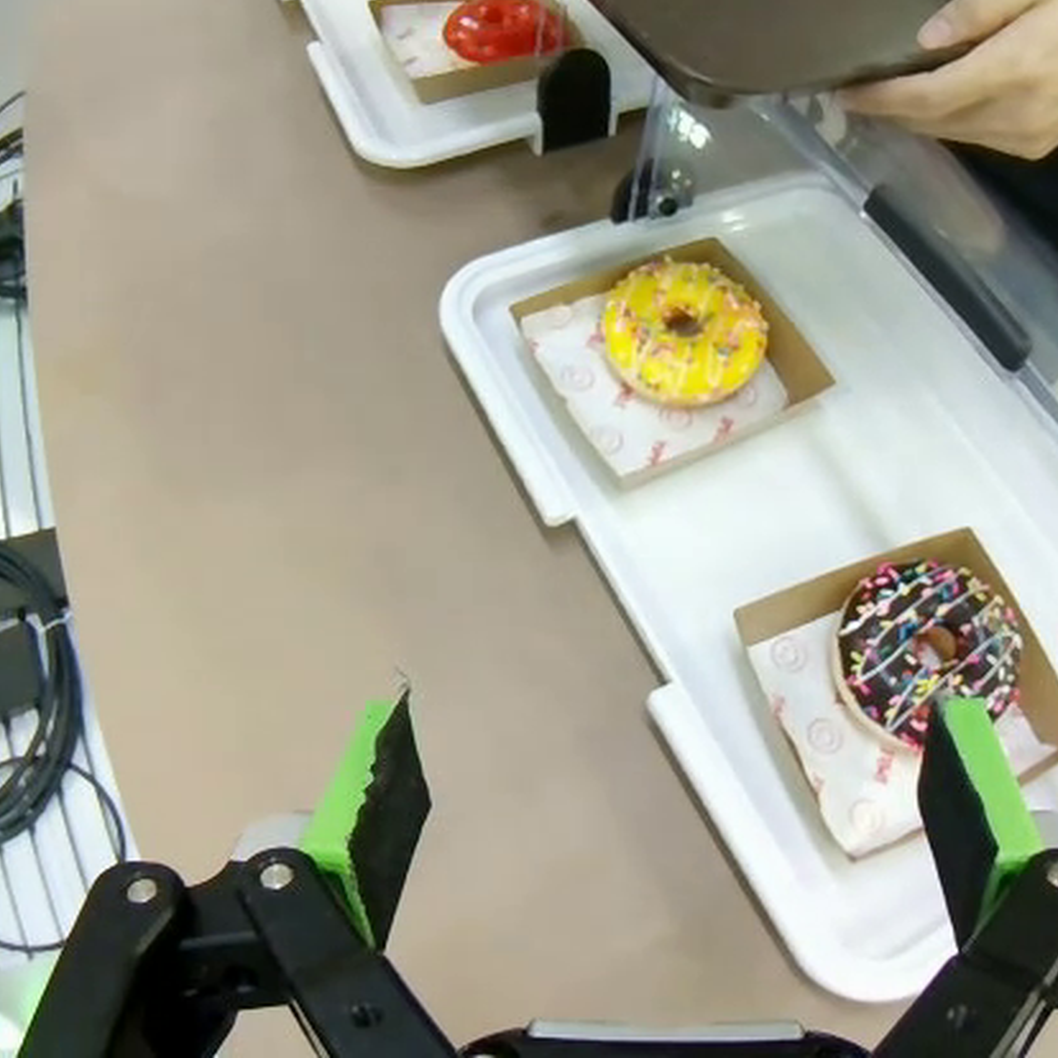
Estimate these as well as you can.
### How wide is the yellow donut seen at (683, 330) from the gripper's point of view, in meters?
about 0.091 m

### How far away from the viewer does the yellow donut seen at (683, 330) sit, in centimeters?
about 51.9 cm

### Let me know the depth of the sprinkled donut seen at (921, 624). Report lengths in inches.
about 16.8 in

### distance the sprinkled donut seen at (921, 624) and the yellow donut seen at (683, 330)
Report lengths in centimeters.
about 21.0 cm

